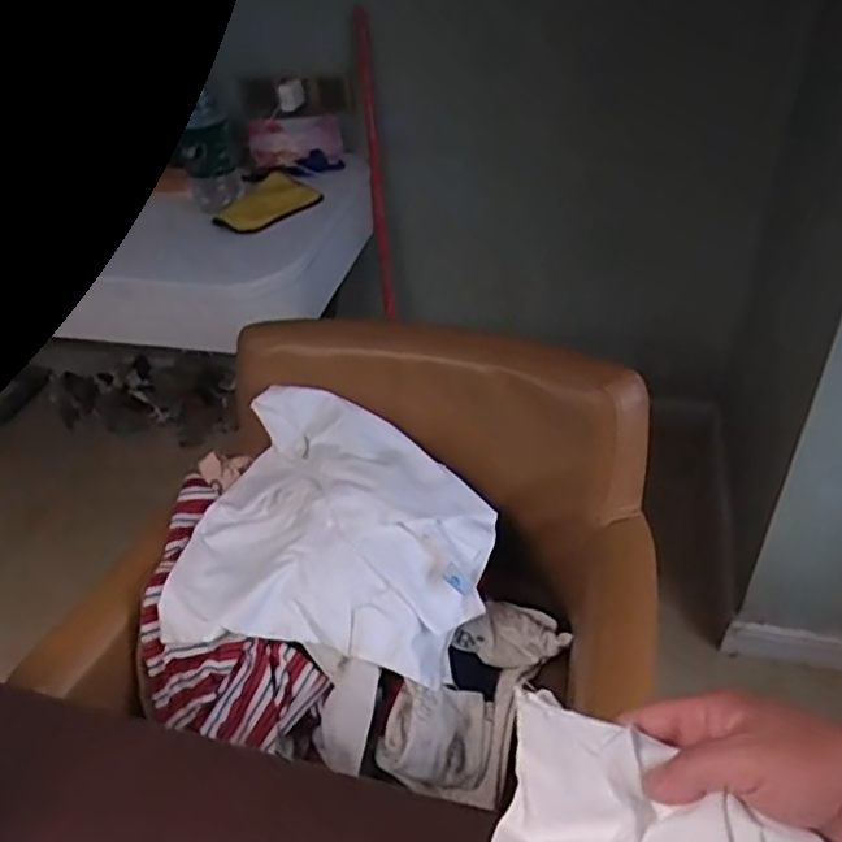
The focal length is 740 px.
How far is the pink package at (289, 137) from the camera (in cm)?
171.5
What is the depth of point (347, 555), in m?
0.89
